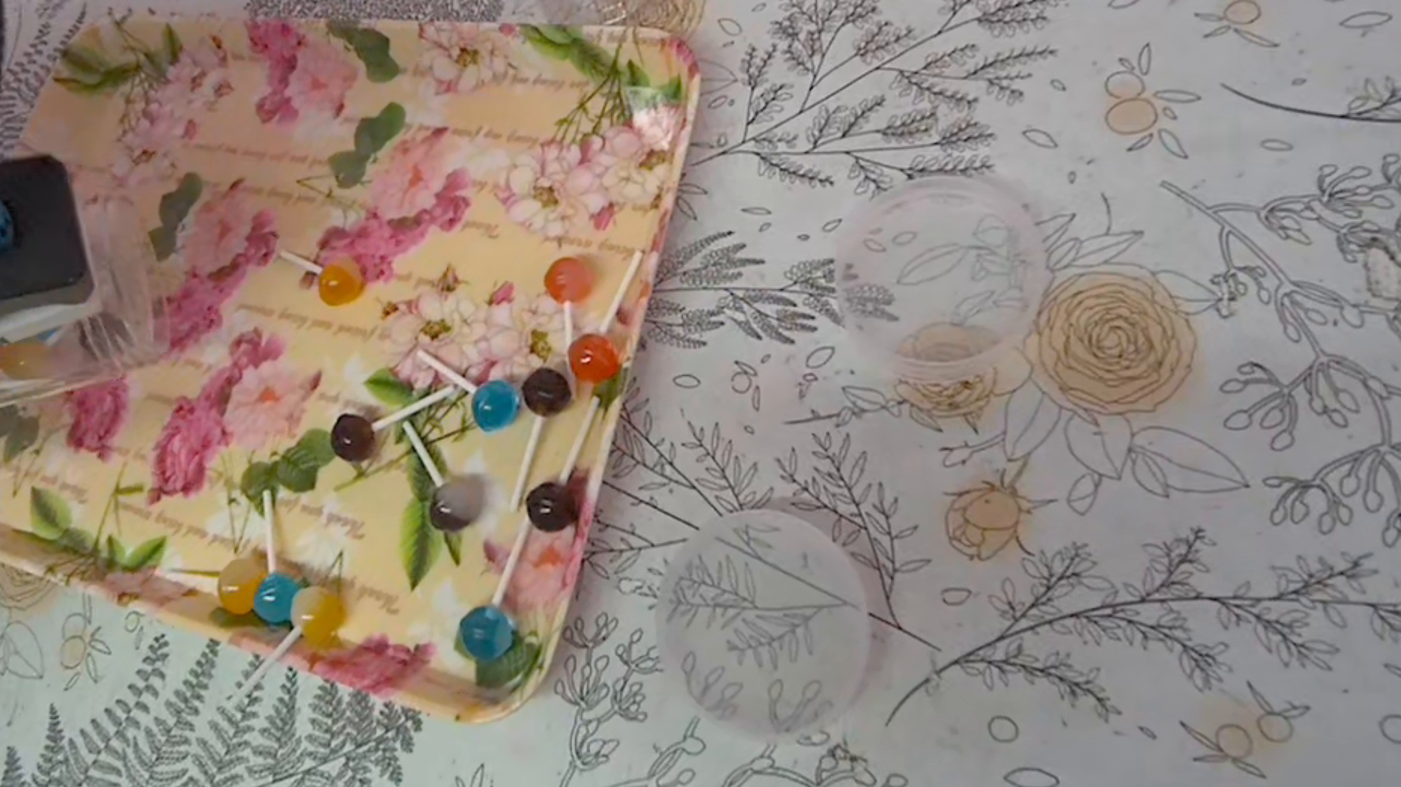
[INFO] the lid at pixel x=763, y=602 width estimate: 5.4 cm
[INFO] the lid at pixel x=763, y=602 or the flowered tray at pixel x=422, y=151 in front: the lid
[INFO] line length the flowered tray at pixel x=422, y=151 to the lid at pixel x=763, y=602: 19.5 cm
